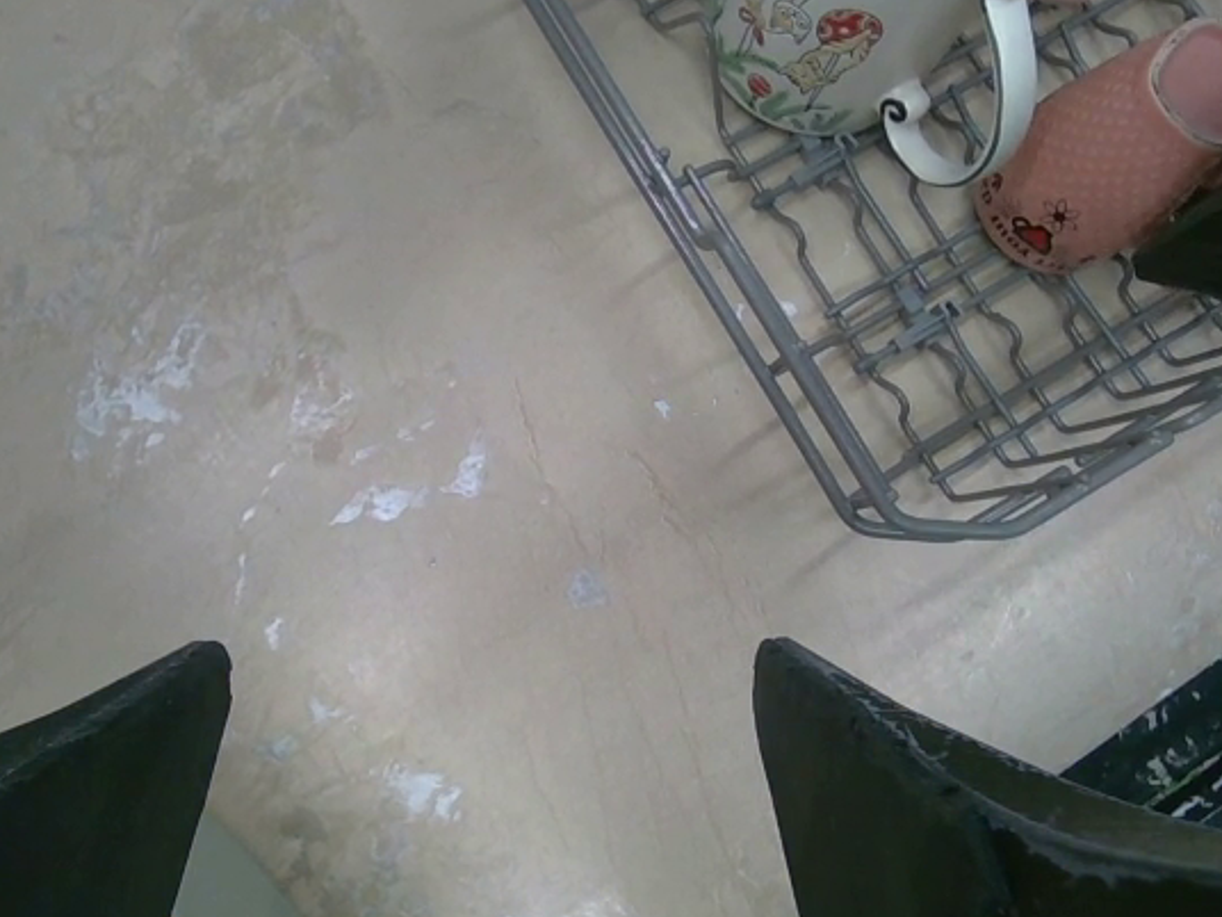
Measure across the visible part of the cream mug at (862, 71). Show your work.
Physical span ≈ 12.5 cm
Edge pixels: (719, 71), (1036, 71)
Span in pixels = 1036 - 719 = 317 px
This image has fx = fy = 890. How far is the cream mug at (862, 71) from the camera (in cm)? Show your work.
Depth = focal length · physical span / span in pixels = 890 · 12.5 / 317 = 35.1 cm
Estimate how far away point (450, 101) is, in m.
0.39
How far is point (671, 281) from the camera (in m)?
0.39
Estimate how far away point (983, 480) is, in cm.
38.3
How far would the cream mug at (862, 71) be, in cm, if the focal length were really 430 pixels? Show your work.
Depth = focal length · physical span / span in pixels = 430 · 12.5 / 317 = 17.0 cm
